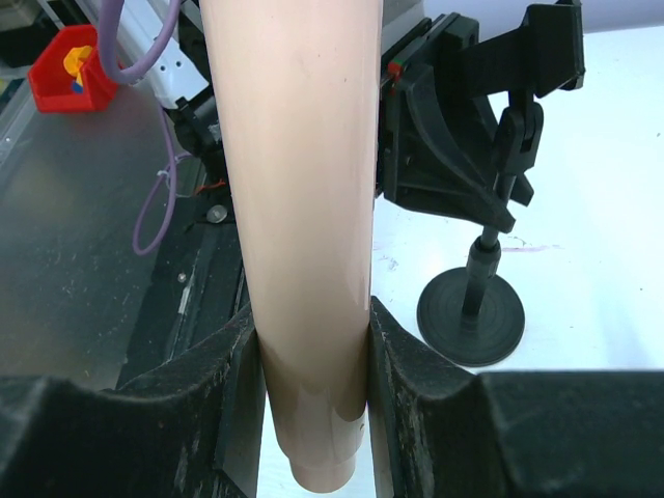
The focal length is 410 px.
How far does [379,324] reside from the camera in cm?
11.1

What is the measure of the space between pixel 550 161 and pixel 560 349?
0.249 m

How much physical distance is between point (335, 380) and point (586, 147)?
553mm

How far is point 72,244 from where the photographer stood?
23.42 inches

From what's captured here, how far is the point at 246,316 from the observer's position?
120mm

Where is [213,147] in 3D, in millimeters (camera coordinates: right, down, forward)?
(-158, -134, 527)

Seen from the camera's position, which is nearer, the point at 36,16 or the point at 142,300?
the point at 142,300

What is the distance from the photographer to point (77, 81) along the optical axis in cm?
75.0

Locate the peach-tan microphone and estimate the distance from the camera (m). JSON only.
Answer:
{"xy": [301, 176], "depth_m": 0.077}

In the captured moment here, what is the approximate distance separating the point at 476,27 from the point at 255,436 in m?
0.239

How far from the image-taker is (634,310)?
41.1 cm

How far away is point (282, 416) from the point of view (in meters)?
0.120

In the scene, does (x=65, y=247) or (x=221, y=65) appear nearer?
(x=221, y=65)

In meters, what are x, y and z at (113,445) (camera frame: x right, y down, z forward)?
(-0.025, 0.022, 0.045)

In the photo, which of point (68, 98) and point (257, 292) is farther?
point (68, 98)

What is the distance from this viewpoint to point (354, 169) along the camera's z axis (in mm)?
81

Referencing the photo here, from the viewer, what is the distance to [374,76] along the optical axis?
7.7 centimetres

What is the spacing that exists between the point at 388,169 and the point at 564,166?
37.0 cm
